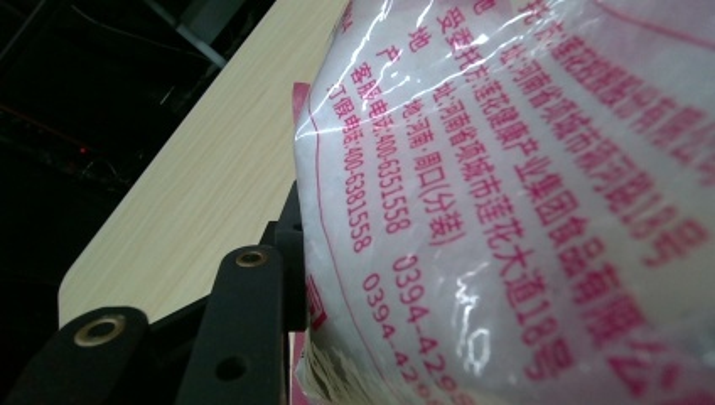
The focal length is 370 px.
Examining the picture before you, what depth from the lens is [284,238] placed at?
0.09 meters

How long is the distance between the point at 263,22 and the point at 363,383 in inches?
17.98

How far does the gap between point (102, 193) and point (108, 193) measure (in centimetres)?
2.8

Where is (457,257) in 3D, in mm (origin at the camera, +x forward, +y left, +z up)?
(63, -17, -9)

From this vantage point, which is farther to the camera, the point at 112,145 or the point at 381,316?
the point at 112,145

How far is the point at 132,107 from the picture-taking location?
56.61 inches

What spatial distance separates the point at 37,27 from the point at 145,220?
0.90m

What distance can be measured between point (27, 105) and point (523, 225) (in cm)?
188.6

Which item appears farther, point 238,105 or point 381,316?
point 238,105

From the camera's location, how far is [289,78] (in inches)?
13.93

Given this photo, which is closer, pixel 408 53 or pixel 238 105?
pixel 408 53

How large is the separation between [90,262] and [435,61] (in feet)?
1.58

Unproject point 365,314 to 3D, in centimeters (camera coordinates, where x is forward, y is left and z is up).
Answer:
(7.0, -0.1, -2.1)

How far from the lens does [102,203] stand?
4.193ft

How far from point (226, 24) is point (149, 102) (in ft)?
1.48

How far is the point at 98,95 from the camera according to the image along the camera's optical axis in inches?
54.91

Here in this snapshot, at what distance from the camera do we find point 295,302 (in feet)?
0.28

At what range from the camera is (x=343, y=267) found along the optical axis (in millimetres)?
76

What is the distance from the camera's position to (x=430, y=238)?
67 mm

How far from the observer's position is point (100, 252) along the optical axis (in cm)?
41.8

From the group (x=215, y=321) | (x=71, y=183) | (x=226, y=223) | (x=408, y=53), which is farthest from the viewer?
(x=71, y=183)

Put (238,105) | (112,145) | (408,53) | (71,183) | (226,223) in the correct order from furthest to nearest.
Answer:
1. (112,145)
2. (71,183)
3. (238,105)
4. (226,223)
5. (408,53)

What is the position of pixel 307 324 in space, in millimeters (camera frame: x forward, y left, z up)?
(84, 11, -28)
